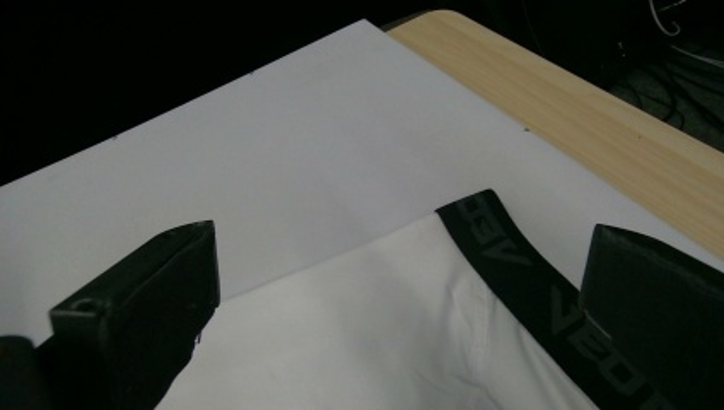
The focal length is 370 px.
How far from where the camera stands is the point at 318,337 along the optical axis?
18.6 cm

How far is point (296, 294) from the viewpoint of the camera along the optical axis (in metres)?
0.20

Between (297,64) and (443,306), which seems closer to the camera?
(443,306)

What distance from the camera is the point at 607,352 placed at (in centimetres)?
16.3

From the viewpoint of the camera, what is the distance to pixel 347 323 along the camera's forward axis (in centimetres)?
18.9

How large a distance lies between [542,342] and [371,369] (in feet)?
0.26

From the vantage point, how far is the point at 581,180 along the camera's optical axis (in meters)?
0.22

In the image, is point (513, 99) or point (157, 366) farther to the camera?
point (513, 99)

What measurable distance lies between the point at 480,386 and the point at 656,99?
139.7 centimetres

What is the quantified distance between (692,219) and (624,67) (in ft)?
3.98

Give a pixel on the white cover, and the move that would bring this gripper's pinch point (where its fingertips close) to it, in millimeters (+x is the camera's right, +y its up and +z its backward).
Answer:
[256,146], offset (-87, 50, -164)

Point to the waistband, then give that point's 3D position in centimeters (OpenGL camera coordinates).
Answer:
[513, 257], at (8.1, -2.8, -19.8)

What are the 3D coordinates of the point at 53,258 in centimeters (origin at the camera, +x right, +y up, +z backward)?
(-19.9, -3.5, -23.8)

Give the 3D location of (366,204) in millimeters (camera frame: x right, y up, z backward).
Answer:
(3, 0, -232)

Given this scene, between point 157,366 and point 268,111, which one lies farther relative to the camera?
point 268,111

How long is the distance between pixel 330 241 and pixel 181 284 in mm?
149

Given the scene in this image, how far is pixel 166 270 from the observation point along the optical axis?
2.63 inches

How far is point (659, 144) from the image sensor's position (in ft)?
0.85

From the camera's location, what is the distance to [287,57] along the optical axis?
34.0cm
